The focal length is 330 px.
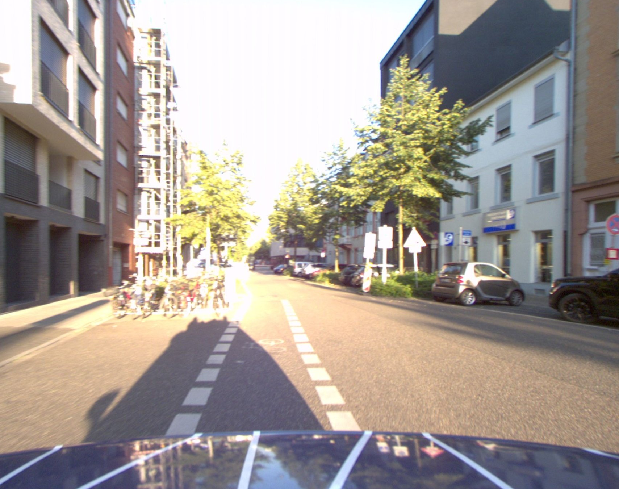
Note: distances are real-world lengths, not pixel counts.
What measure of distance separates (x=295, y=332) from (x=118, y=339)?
386 cm

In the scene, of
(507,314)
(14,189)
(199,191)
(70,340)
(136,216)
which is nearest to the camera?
(70,340)

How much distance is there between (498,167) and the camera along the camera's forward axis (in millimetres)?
19142

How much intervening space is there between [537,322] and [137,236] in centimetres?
2039

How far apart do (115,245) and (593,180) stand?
76.6 ft

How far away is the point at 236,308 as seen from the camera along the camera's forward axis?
11202 millimetres

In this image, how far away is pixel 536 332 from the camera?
325 inches

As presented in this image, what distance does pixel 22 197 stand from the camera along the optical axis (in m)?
9.06

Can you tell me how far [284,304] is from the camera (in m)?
12.3

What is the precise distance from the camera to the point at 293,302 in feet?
42.8

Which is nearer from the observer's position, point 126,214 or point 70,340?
point 70,340

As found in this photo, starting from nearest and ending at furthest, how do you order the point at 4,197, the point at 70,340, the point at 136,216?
1. the point at 70,340
2. the point at 4,197
3. the point at 136,216

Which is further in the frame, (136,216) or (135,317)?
(136,216)

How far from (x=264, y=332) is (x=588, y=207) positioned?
14.1m

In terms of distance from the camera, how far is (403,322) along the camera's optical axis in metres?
8.89

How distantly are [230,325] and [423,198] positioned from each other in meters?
13.2

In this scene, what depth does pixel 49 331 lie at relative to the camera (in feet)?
22.5

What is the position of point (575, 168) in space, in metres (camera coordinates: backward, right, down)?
(-15.27, 10.29, -2.92)

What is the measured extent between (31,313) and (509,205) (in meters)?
20.9

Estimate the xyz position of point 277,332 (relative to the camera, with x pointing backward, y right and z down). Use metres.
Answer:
(-7.44, -0.78, 2.04)

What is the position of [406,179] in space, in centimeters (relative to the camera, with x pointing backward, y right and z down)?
(-1668, 430, -299)

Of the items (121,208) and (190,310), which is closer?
(190,310)

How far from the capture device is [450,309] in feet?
39.5
